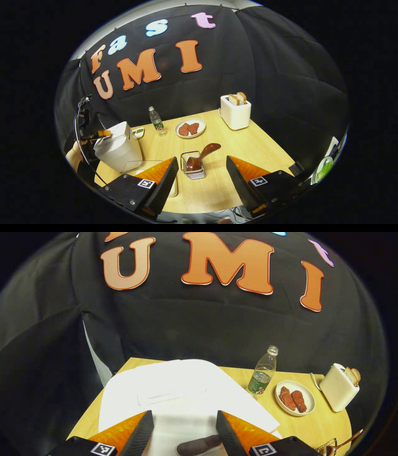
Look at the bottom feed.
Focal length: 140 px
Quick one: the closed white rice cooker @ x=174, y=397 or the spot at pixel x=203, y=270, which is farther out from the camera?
The spot at pixel x=203, y=270.
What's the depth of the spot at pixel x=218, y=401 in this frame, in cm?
About 17.2 centimeters.
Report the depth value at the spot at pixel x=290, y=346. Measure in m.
About 0.552 meters.
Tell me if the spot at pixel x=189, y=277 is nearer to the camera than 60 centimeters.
Yes.
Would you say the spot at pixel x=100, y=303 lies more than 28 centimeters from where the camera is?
Yes.
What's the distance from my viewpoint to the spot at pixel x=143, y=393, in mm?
About 183 millimeters.
